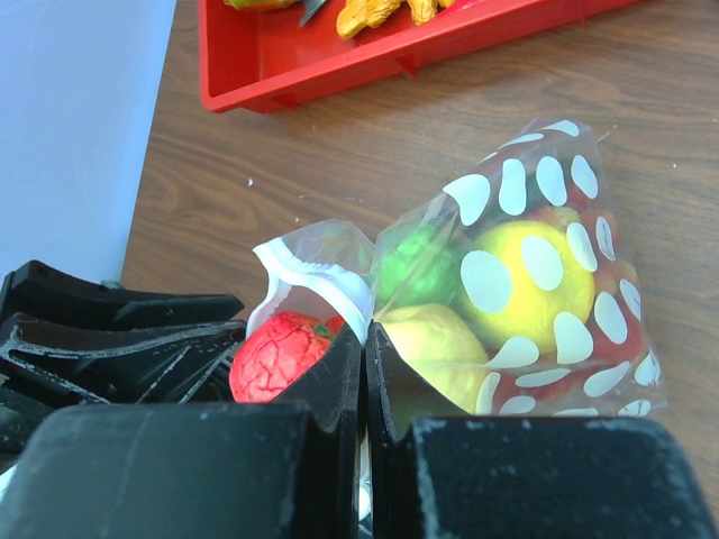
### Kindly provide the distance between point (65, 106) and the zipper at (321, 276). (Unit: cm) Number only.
60.2

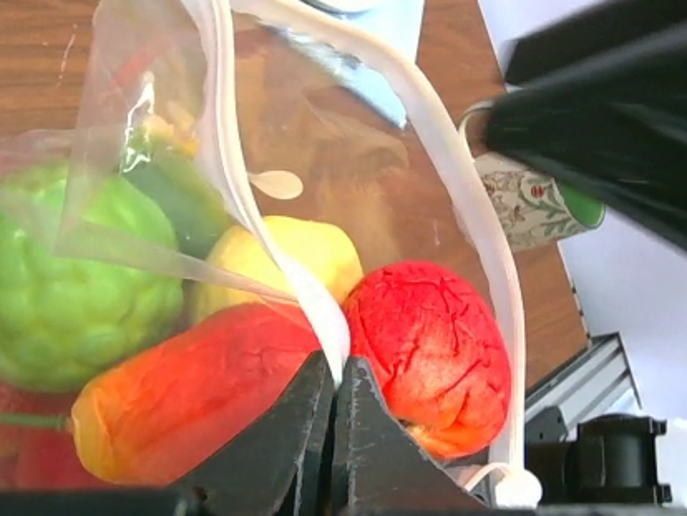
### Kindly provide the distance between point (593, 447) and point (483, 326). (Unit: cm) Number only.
34.2

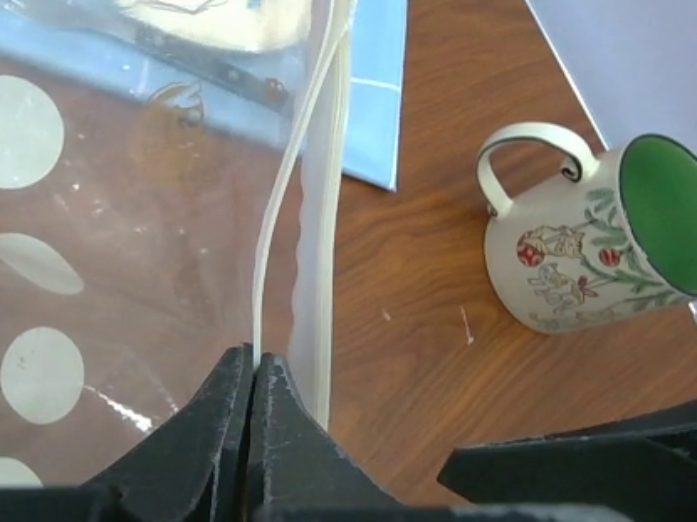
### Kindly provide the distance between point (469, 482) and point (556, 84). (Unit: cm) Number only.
42.8

